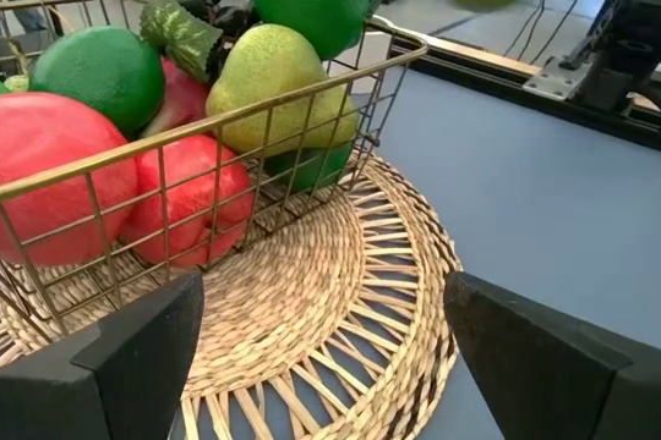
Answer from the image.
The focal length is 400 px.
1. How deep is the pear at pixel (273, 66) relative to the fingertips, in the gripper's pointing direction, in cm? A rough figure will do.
Estimated 13 centimetres.
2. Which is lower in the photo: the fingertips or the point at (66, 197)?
The fingertips are lower in the photo.
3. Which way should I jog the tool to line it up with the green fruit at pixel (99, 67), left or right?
Hmm, left.
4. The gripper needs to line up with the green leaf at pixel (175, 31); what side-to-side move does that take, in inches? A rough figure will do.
Around 3 inches to the left.
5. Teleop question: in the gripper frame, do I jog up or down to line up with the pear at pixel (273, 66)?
Move up.
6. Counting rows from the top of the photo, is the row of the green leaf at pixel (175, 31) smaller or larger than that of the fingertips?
The row number is smaller for the green leaf at pixel (175, 31).
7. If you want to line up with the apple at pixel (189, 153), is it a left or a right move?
Easy: left.
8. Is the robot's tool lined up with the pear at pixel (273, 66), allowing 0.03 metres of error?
Nope
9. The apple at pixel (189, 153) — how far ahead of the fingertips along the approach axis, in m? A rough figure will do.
0.12 metres in the pointing direction.
